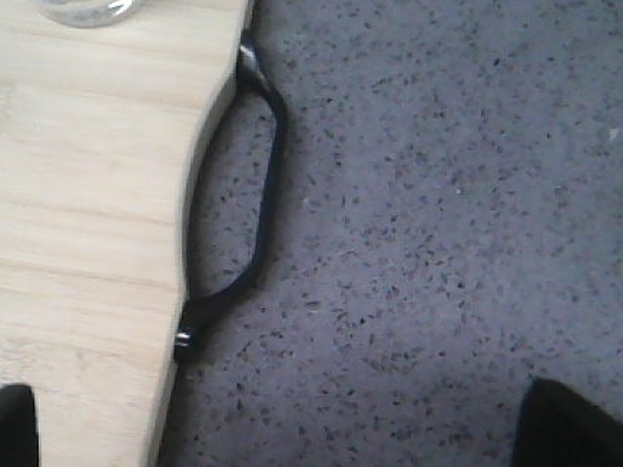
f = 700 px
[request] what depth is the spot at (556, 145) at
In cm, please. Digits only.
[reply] 24
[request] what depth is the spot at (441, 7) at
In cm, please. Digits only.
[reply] 26
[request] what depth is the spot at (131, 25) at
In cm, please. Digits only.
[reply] 23
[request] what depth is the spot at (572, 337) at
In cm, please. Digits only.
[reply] 21
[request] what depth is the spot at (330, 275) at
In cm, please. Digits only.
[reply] 21
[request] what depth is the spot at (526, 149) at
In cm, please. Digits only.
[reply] 24
